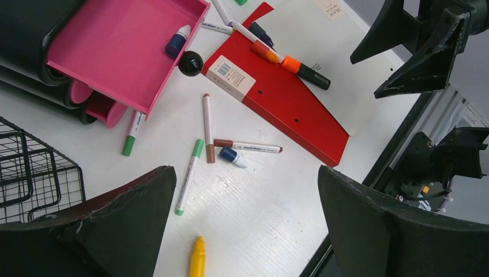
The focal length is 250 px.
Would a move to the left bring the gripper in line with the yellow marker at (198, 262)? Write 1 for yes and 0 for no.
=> 1
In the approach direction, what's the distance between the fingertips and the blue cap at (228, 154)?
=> 16.5 centimeters
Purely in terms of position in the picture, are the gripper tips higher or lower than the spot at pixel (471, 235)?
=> higher
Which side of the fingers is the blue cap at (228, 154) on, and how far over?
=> left: 3.1 centimeters
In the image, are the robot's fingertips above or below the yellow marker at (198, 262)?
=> above
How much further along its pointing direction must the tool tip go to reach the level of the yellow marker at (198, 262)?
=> 1.3 centimeters
